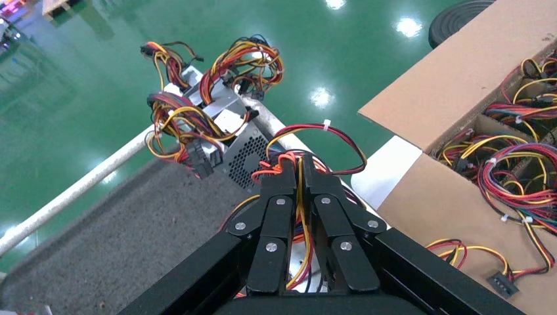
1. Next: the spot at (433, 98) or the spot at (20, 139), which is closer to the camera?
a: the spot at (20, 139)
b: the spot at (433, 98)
b: the spot at (433, 98)
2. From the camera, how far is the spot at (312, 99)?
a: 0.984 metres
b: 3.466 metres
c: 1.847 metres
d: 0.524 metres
c: 1.847 metres
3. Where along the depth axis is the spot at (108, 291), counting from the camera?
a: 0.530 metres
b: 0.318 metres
a: 0.530 metres
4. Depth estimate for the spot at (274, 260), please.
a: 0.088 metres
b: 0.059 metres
a: 0.088 metres
